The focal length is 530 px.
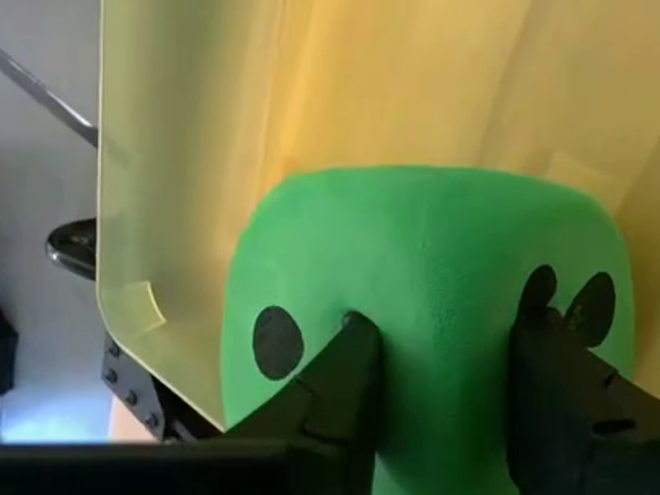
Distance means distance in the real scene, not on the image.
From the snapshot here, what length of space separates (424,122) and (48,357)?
2867 mm

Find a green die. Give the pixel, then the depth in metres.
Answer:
(427, 300), 0.084 metres

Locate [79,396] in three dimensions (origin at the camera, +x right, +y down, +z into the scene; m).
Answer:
(-1.133, 0.679, 2.530)

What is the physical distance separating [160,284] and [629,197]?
0.183 m

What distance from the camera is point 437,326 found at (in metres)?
0.083

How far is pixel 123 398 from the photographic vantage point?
317mm

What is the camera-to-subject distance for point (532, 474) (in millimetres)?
75

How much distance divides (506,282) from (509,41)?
0.096m

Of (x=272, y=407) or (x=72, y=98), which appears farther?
(x=72, y=98)

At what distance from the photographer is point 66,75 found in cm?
200.0

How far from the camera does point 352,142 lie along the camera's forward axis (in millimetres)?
195

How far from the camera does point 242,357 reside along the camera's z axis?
0.426ft

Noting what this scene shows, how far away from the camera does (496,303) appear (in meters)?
0.084

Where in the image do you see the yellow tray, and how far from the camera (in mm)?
(346, 74), 190 mm

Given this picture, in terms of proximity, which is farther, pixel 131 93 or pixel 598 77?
pixel 131 93

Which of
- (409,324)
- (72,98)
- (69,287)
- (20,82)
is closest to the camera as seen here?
(409,324)

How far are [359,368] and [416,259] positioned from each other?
2.0 centimetres

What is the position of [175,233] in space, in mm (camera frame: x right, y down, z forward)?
(-64, -6, 230)

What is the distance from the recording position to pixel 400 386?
0.282 ft
